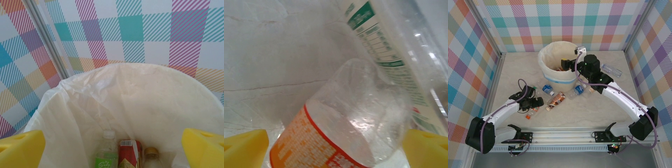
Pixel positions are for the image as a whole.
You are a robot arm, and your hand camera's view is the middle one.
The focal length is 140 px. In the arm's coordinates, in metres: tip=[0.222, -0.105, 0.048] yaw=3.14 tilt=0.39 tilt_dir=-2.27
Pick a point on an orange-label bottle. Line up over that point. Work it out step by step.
Orange-label bottle: pixel (318, 140)
Where the gripper would land: (325, 118)
Offset right in the image: about -0.013 m
Offset up in the image: about 0.010 m (as if seen from straight overhead; perspective puts the point's pixel below the landing spot)
Image right, in the arm's axes = (cos(yaw), sin(yaw)) = (cos(3.14), sin(3.14)) = (-1.000, 0.002)
Image up, in the arm's axes = (-sin(yaw), cos(yaw)) = (-0.002, -1.000)
Move = offset right * image right + offset up * image up = -0.013 * (-1.000, 0.002) + 0.010 * (-0.002, -1.000) = (0.013, -0.010) m
Goal = tip + move = (0.222, -0.105) + (0.013, -0.010) = (0.235, -0.115) m
Length of the move = sqrt(0.013^2 + (-0.010)^2) = 0.016 m
Already lined up (within 0.02 m)? 0.016 < 0.02, so yes
